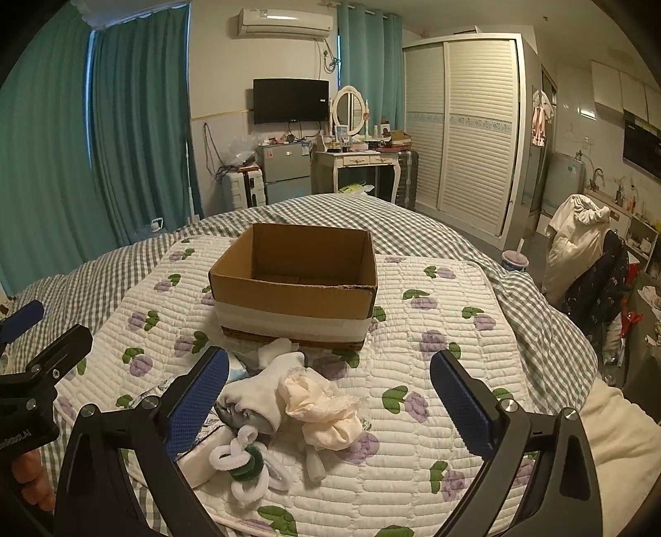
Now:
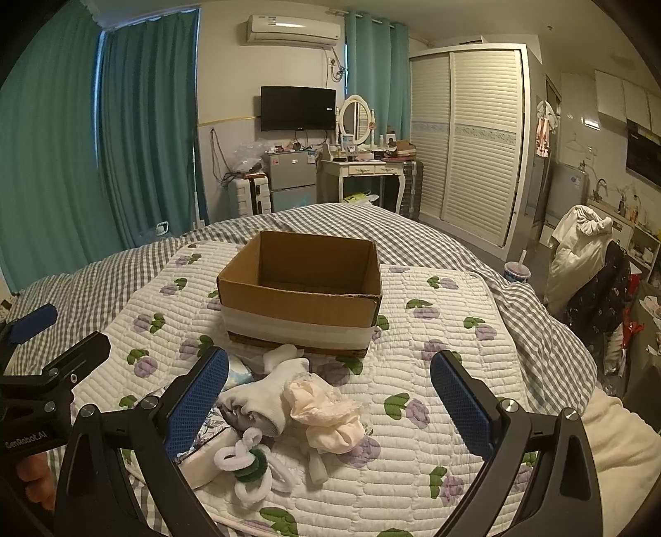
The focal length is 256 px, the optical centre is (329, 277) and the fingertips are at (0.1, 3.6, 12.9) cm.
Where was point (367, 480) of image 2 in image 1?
[366, 477]
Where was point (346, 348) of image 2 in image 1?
[342, 341]
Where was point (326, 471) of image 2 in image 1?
[324, 468]
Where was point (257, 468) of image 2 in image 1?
[253, 467]
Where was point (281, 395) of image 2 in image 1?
[276, 392]
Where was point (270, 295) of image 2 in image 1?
[263, 288]
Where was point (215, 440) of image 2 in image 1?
[210, 439]
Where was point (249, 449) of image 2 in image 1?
[244, 447]
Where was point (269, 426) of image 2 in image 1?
[264, 423]
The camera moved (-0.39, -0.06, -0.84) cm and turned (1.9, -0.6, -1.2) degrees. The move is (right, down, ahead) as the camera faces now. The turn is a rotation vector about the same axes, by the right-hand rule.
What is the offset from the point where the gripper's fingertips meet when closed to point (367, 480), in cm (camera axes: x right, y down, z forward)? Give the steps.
Match in image 1: (366, 477)
Lens distortion: too large to triangulate
Estimated depth ≈ 20.0 cm
Right of the camera ≈ 3.9 cm
Down from the camera ≈ 21.1 cm
Offset = (right, down, depth) - fingertips = (3.9, 21.1, 20.0) - (0.1, 3.6, 12.9) = (3.8, 17.5, 7.1) cm
Would closing now pinch that exact spot? no
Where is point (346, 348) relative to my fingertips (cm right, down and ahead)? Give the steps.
Match in image 1: (342, 341)
Lens distortion: small
Corrected for the turn = (342, 341) rotated by (-1.9, 0.6, 1.2) degrees = (343, 350)
Disparity in x = 343 - 346 = -3 px, too small to triangulate
Estimated depth ≈ 34.8 cm
Right of the camera ≈ 2.4 cm
Down from the camera ≈ 10.0 cm
Offset = (right, down, depth) - fingertips = (2.4, 10.0, 34.8) - (0.1, 3.6, 12.9) = (2.3, 6.4, 21.9) cm
Would closing now pinch that exact spot? no
